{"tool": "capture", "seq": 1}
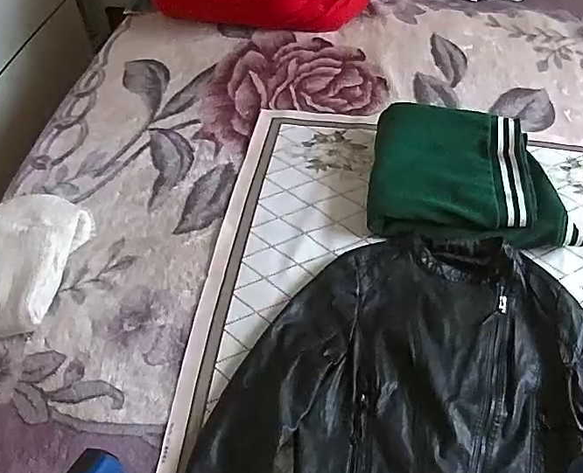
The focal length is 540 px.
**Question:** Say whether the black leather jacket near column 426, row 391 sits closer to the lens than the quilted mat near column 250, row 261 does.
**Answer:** Yes.

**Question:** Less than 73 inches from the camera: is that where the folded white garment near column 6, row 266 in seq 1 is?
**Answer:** Yes.

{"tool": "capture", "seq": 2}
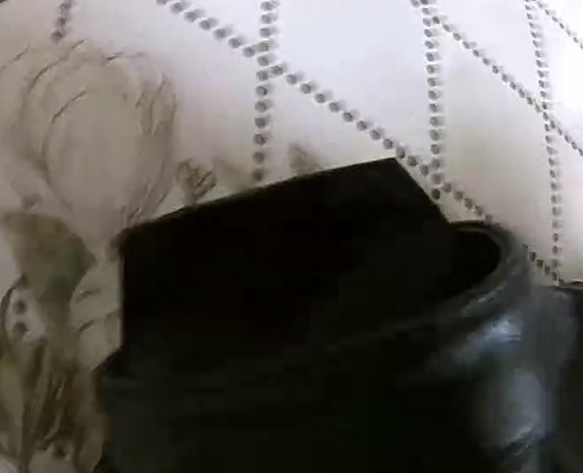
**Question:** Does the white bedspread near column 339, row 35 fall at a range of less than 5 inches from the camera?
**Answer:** No.

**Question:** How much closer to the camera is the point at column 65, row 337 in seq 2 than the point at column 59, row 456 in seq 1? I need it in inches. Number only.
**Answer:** 24.5

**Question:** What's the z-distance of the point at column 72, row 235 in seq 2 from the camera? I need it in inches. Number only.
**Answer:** 5.3

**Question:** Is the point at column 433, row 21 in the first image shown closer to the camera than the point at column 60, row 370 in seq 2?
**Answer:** No.

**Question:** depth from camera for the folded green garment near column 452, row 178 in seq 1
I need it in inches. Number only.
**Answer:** 35.3

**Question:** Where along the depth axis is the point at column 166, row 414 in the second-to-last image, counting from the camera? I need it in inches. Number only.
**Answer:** 30.5

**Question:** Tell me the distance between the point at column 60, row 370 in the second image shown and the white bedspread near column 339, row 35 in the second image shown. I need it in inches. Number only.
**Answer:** 5.5

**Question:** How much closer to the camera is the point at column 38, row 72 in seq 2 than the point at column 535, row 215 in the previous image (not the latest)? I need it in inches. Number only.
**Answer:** 27.6

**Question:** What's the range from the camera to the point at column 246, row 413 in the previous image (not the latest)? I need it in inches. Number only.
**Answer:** 29.5

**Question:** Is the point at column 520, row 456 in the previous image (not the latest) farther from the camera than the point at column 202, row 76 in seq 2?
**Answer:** Yes.

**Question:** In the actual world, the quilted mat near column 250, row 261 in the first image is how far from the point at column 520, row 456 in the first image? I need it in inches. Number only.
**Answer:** 21.2

